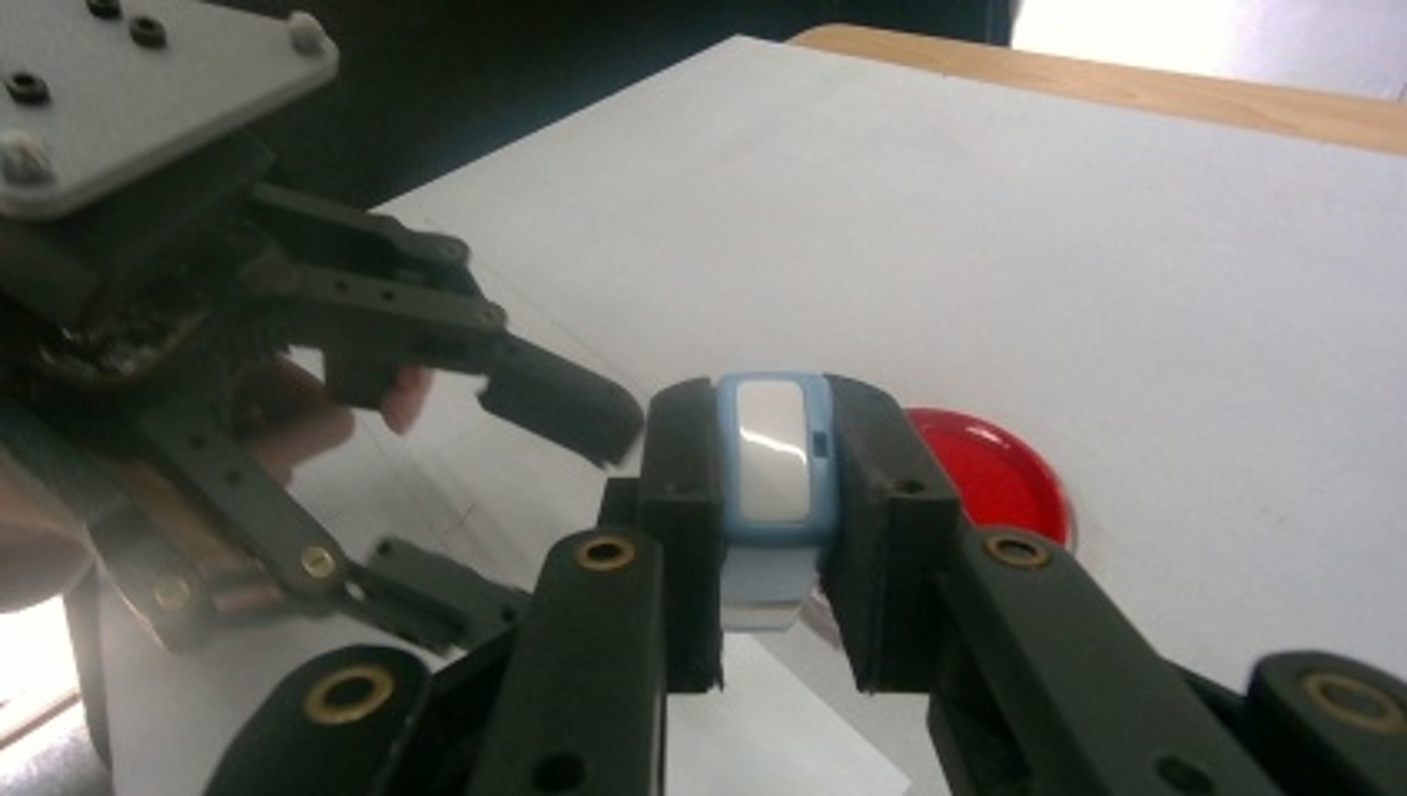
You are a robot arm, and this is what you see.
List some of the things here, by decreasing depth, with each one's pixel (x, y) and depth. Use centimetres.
red plate: [1000, 479]; 20.6 cm
white paper: [768, 734]; 18.0 cm

